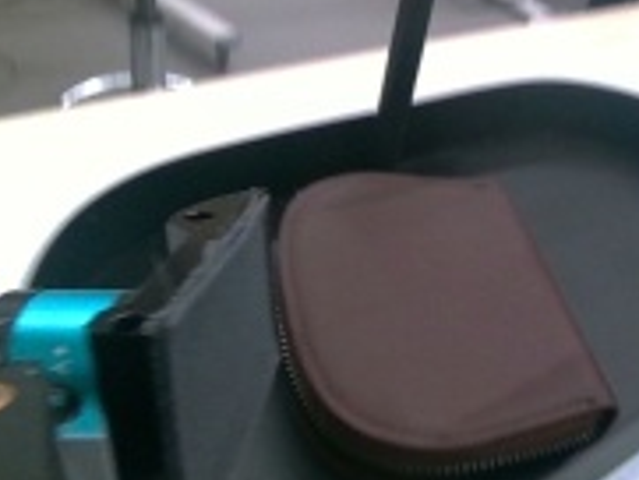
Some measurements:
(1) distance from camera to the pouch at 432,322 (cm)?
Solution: 21.3 cm
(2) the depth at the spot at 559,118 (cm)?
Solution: 34.4 cm
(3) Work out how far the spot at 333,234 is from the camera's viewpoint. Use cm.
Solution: 23.8 cm
